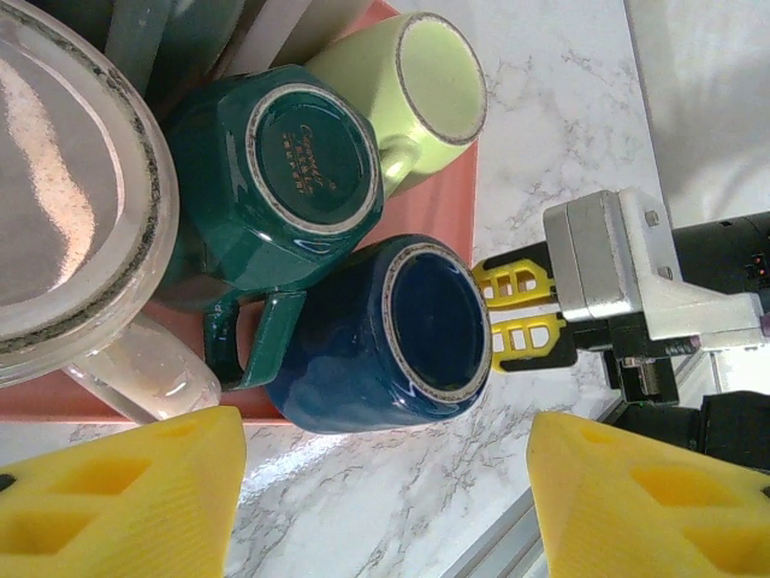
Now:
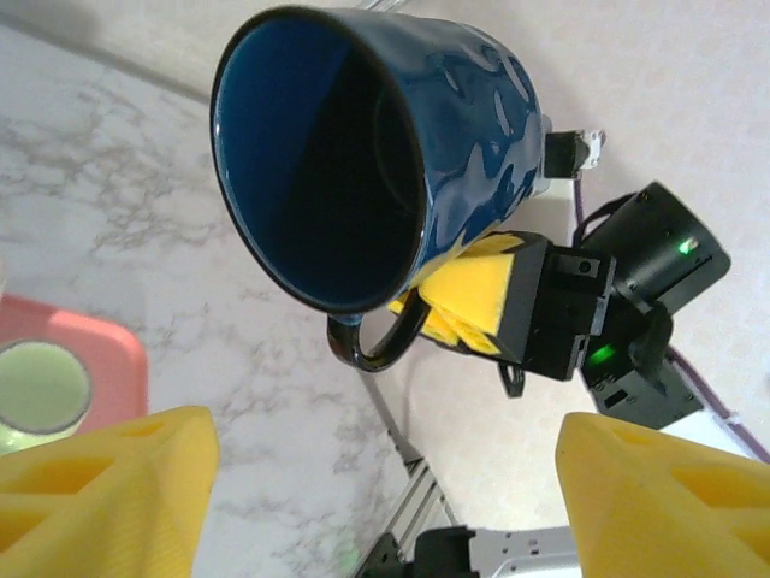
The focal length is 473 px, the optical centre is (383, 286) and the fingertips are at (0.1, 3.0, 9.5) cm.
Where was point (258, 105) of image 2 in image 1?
out of view
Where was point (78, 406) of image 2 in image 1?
[473, 120]
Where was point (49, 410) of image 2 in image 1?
[450, 115]
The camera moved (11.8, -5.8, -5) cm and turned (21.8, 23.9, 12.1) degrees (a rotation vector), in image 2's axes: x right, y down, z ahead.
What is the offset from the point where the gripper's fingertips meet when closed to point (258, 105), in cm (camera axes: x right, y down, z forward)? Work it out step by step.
In image 1: out of view, so can't triangulate
Depth ≈ 15.5 cm
Right of the camera = (x - centre x) · depth / focal length = (258 - 383) · 15.5 / 473 = -4.1 cm
Down from the camera = (y - centre y) · depth / focal length = (105 - 286) · 15.5 / 473 = -5.9 cm
Offset = (right, down, depth) - fingertips = (-4.1, -5.9, 15.5) - (0.1, 3.0, 9.5) = (-4.2, -8.9, 6.0) cm
Would closing now pinch that exact spot? no
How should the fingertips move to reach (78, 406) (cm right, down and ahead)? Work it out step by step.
In image 1: (473, 120)
Lens distortion: small
Without the rotation = (473, 120) rotated by (-21.8, -23.9, -12.1) degrees = (255, 313)
Parallax in x = 255 - 78 = 177 px
Pixels from centre = 255 - 383 = -128 px
Depth = (focal length · move right - pixels from centre · move ahead) / parallax = (473 · 11.8 - (-128) · (-5)) / 177 = (5581.4 - 640) / 177 = 4941.4 / 177 = 27.9 cm
Right of the camera ≈ -18.2 cm
Down from the camera ≈ 7.1 cm
Offset = (right, down, depth) - fingertips = (-18.2, 7.1, 27.9) - (0.1, 3.0, 9.5) = (-18.3, 4.1, 18.4) cm
Would closing now pinch that exact spot? no
